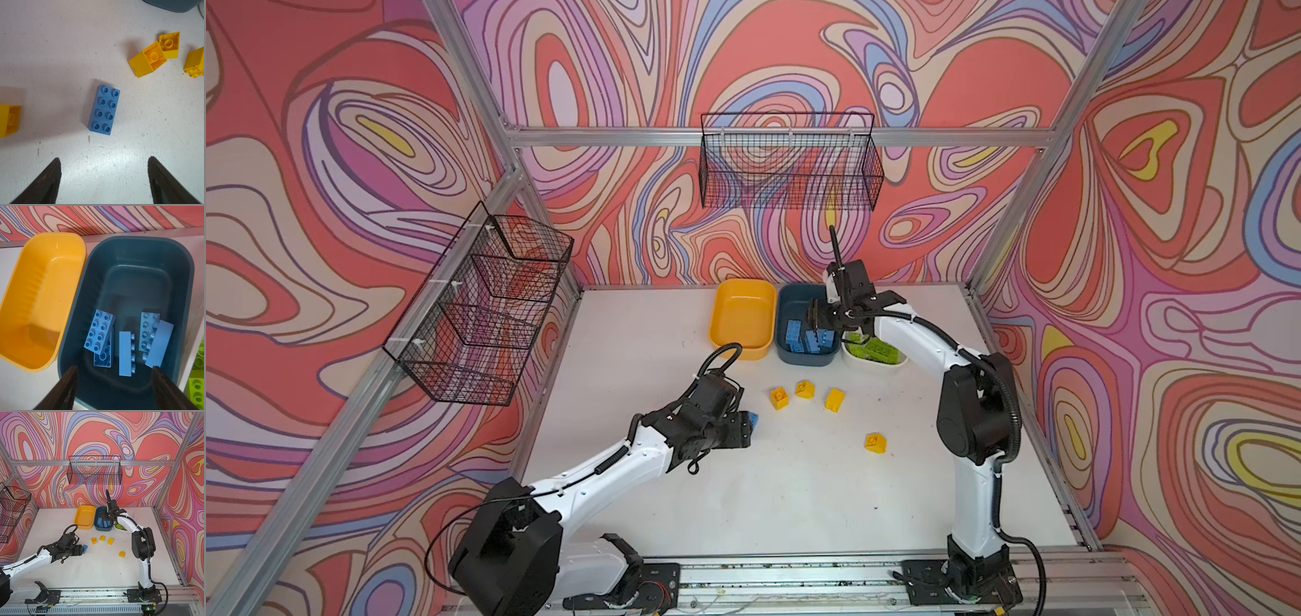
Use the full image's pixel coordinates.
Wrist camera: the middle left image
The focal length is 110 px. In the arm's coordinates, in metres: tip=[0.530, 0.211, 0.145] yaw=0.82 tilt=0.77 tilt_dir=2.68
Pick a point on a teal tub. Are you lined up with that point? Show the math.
Teal tub: at (191, 276)
Going straight down, the gripper lands at: (127, 357)
Offset right in the image ≈ 0.093 m
Offset up in the image ≈ 0.099 m
Image right, in the arm's axes = (cos(yaw), sin(yaw)) = (cos(0.82), sin(0.82)) = (0.682, 0.731)
Image up, in the arm's axes = (-sin(yaw), cos(yaw)) = (-0.731, 0.682)
Move = offset right · image right + offset up · image up = 0.093 · (0.682, 0.731) + 0.099 · (-0.731, 0.682) = (-0.009, 0.136) m
New position = tip + move = (0.530, 0.211) + (-0.009, 0.136) = (0.521, 0.347) m
Length of the move = √((-0.009)² + 0.136²) = 0.136 m
Lined up (within 0.02 m)? 0.136 ≥ 0.02, so no
